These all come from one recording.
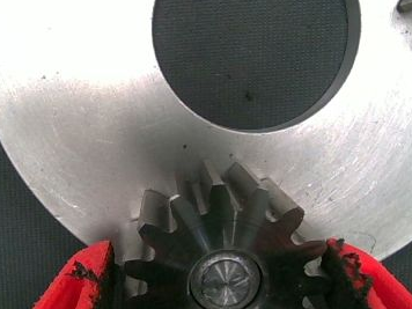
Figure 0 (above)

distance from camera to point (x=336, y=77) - 114 millimetres
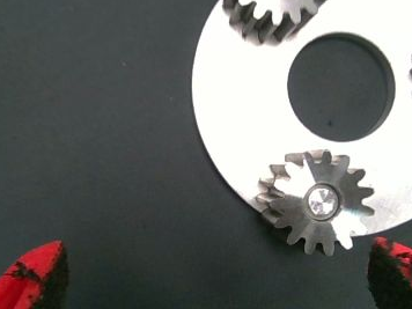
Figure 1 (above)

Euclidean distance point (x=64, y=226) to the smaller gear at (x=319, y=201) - 110 millimetres
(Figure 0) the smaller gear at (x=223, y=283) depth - 88 millimetres
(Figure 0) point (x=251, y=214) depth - 88 millimetres
